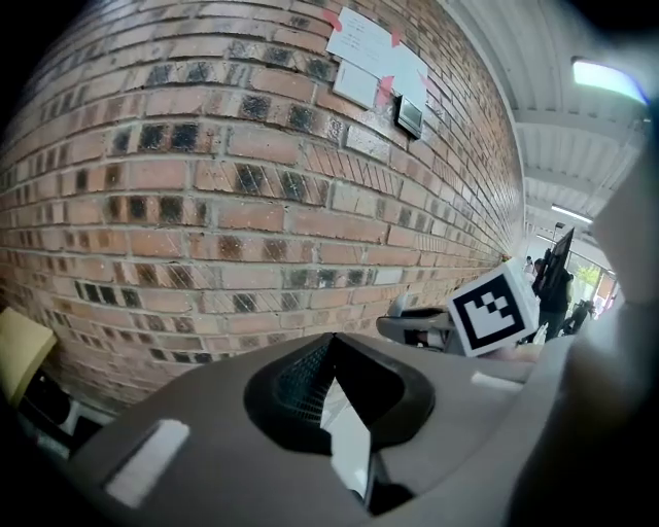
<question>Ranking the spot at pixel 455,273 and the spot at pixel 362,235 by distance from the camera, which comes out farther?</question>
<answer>spot at pixel 455,273</answer>
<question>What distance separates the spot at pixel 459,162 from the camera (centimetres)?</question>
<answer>42.8</answer>
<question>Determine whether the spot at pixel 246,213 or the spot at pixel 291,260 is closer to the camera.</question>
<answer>spot at pixel 246,213</answer>
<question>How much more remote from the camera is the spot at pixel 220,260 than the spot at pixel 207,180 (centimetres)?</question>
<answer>5.8</answer>
